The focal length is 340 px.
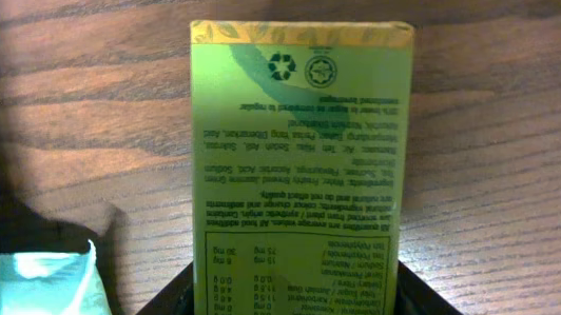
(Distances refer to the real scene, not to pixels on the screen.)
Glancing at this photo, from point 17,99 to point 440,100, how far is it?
0.501 feet

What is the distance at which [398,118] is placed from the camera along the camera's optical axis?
0.201 feet

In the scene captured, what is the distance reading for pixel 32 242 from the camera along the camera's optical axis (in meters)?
0.138

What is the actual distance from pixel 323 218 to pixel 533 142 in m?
0.085

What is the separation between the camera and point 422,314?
63 mm

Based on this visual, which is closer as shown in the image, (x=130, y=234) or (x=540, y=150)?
(x=540, y=150)

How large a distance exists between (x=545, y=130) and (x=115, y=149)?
0.146 metres

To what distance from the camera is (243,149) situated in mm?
64

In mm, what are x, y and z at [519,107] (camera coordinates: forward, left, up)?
(105, -75, 16)

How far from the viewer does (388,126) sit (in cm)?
6.1

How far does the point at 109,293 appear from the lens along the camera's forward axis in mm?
136

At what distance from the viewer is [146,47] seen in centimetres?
12.0

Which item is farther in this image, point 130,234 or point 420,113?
point 130,234

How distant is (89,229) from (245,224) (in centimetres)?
9.7

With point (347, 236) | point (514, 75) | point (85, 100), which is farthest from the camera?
point (85, 100)

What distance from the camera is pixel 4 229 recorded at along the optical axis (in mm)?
139

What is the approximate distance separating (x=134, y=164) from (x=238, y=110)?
0.263 ft

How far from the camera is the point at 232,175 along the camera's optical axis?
65mm

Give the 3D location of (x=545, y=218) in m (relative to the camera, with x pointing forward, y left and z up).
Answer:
(0.109, -0.086, -0.020)

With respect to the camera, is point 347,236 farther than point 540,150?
No

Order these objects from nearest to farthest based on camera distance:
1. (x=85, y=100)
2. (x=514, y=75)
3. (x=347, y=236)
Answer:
(x=347, y=236) → (x=514, y=75) → (x=85, y=100)

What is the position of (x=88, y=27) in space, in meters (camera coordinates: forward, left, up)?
(0.122, 0.069, 0.046)

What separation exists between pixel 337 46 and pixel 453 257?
0.091 metres
